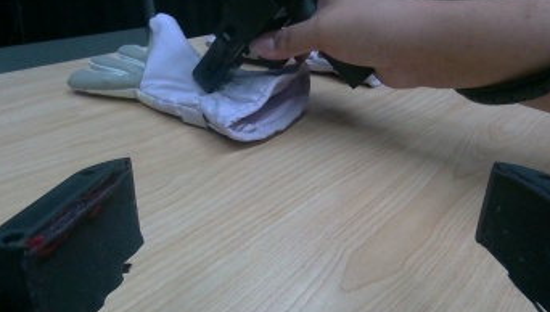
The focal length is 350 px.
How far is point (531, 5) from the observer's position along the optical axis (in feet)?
0.605

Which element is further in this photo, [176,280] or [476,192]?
[476,192]

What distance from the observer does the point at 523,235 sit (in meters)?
0.077

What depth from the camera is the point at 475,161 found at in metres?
0.251

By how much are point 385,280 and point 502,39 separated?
144 mm

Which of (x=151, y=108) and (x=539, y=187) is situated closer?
(x=539, y=187)

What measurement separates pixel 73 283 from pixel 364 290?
126mm

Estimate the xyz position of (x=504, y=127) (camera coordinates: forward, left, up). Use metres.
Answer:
(0.298, -0.197, 0.024)

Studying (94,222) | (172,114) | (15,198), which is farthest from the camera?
(172,114)

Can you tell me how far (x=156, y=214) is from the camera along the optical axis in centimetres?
20.1

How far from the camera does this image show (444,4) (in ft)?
0.681

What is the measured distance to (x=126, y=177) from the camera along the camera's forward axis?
3.28 inches

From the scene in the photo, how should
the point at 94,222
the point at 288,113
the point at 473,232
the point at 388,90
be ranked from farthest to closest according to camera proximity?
the point at 388,90 → the point at 288,113 → the point at 473,232 → the point at 94,222

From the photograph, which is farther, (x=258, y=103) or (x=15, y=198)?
(x=258, y=103)

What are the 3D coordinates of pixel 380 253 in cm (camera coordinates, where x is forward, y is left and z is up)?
(17.6, -5.3, -4.9)

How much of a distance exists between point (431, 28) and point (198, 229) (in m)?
0.178

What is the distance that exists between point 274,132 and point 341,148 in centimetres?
5.6

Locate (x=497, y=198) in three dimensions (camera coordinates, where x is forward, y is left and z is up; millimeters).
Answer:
(84, -54, -10)

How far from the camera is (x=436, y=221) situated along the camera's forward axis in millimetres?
196

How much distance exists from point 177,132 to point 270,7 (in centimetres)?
12.4

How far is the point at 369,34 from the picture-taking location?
22.2 cm

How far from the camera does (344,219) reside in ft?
0.650

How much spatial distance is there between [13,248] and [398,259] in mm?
161
